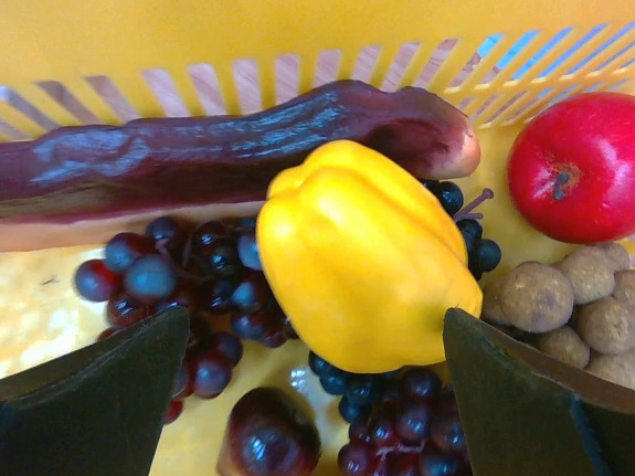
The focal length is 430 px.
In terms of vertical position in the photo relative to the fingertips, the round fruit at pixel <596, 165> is further up.
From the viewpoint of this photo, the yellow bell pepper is 14 cm away.
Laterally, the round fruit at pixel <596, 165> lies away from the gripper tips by 13 cm right.
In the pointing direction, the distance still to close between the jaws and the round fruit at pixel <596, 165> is 8 cm.
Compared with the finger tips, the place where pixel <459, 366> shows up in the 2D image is lower.
